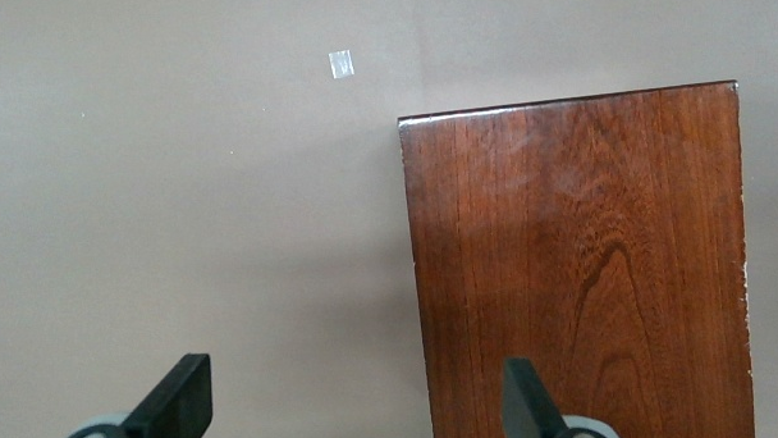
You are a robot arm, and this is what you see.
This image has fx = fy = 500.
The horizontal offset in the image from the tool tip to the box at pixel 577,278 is 0.155 meters to the right.
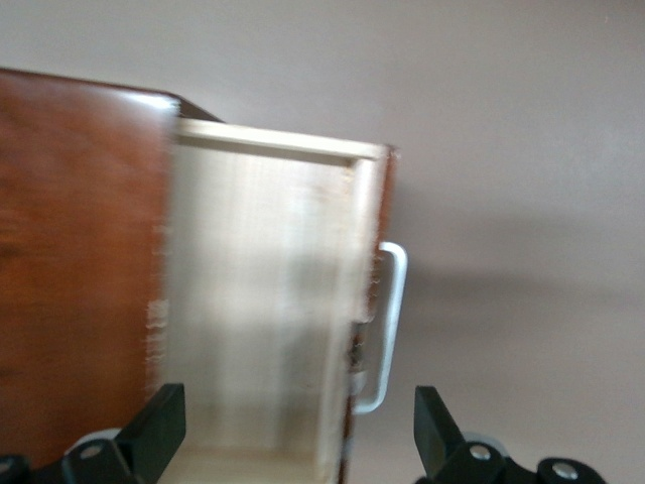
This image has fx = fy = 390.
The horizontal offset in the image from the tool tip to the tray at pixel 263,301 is 0.050 meters to the left.
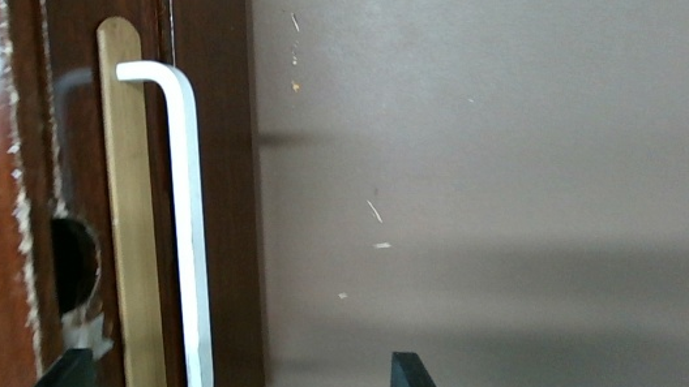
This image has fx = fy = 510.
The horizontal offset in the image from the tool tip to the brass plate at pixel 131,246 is 0.054 meters to the left.
